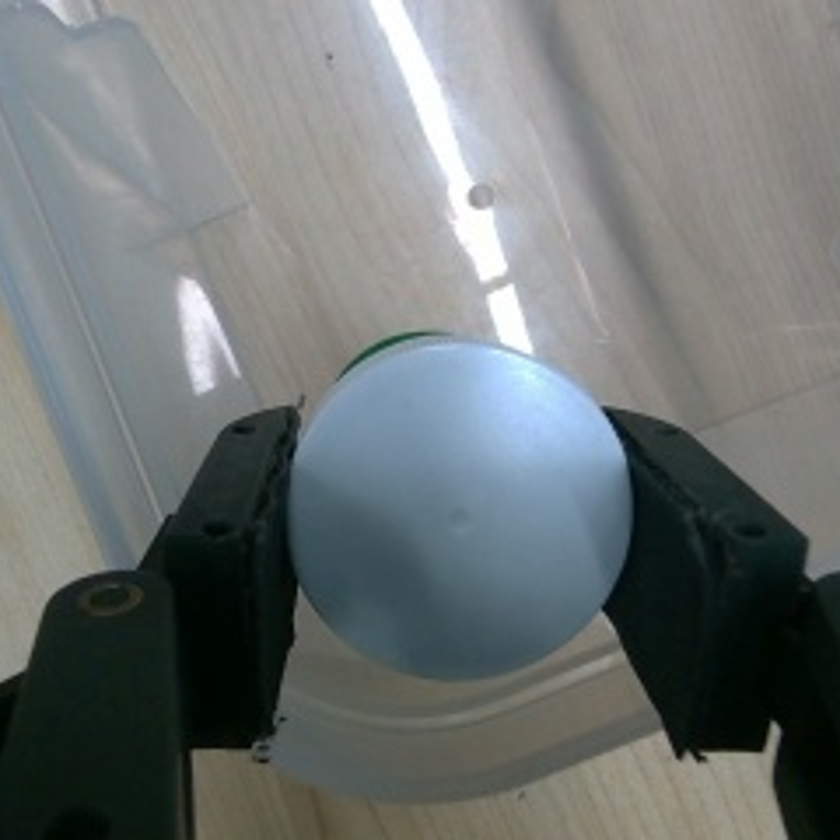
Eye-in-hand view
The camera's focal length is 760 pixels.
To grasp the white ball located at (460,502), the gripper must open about 3.9cm.
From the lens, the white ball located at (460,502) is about 8.5cm away.
